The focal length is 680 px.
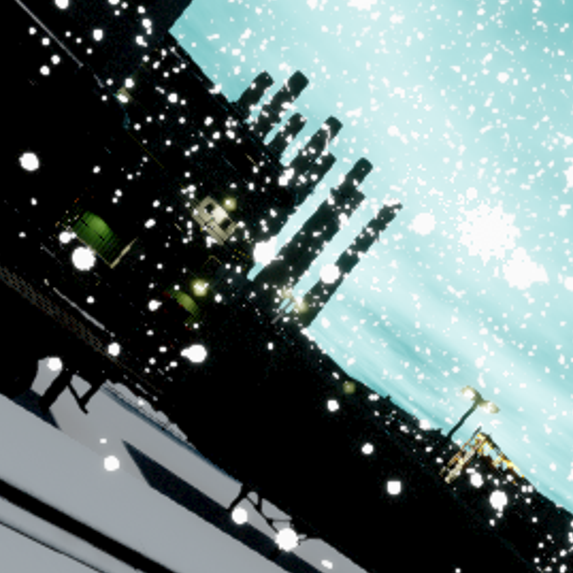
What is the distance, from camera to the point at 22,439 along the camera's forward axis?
7.97m

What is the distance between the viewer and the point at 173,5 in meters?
25.5

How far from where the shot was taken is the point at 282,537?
477 cm

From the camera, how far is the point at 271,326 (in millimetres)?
13916

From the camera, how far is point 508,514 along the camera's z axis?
214 ft

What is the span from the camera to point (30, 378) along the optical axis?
10.3 meters

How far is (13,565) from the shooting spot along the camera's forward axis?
558cm

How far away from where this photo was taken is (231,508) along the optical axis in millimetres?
16311

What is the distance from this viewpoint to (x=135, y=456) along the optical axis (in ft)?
46.6
